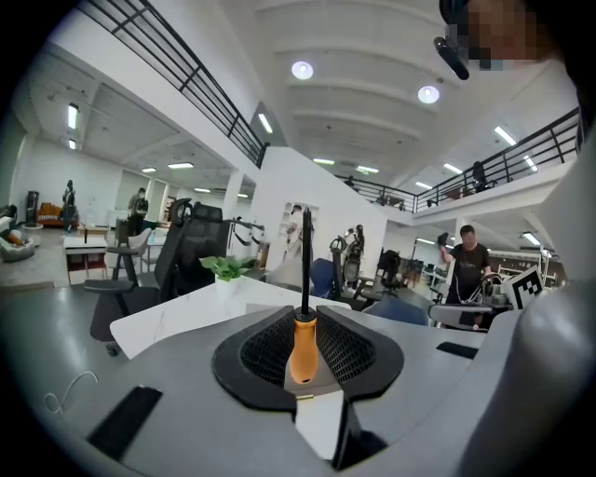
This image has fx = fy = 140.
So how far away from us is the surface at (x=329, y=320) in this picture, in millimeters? About 82 millimeters from the camera.
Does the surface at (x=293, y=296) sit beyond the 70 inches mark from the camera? no
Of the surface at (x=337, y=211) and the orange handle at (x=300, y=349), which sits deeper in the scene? The surface at (x=337, y=211) is more distant.
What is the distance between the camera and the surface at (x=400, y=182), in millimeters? The camera is 6385 millimeters from the surface at (x=400, y=182).
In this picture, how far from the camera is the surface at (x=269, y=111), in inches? About 141.4 inches.
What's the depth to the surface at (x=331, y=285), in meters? Estimated at 1.482 meters.
